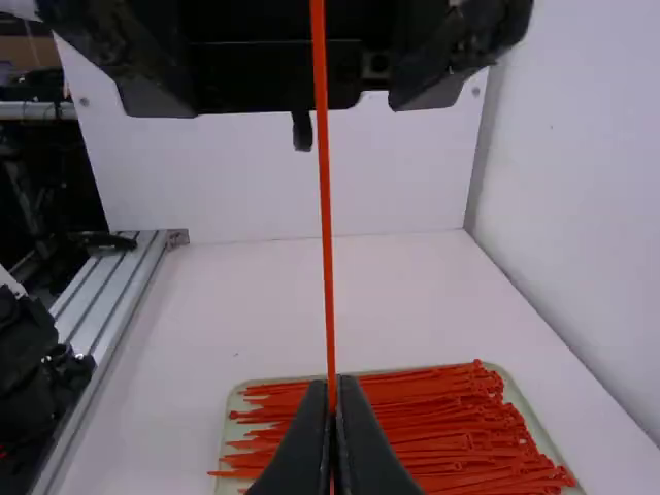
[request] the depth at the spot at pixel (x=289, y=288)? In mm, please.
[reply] 723 millimeters
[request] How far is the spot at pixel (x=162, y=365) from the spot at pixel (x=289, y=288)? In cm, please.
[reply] 24.7 centimeters
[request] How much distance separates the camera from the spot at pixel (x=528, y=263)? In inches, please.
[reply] 28.9 inches
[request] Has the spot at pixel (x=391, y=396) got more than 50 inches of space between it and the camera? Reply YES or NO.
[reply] NO
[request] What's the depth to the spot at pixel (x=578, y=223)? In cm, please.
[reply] 60.7 centimeters
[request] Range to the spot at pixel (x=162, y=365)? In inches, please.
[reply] 22.1 inches
